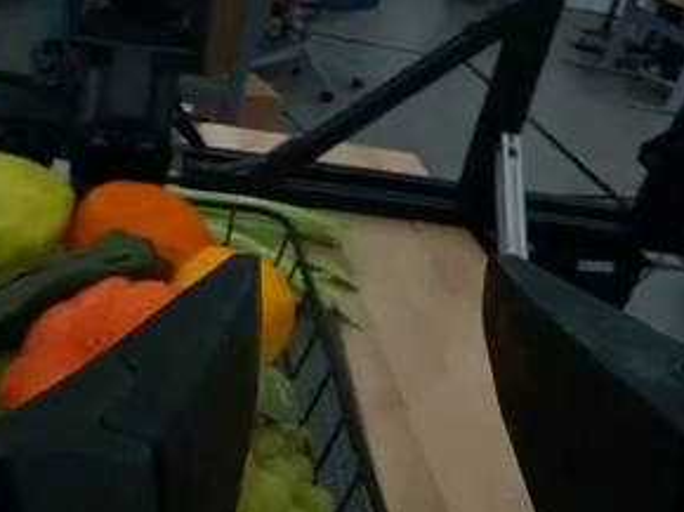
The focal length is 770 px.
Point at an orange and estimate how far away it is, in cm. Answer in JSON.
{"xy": [135, 206], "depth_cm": 38.1}
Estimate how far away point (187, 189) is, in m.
0.701
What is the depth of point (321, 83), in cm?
374.7
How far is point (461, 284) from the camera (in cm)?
68.0
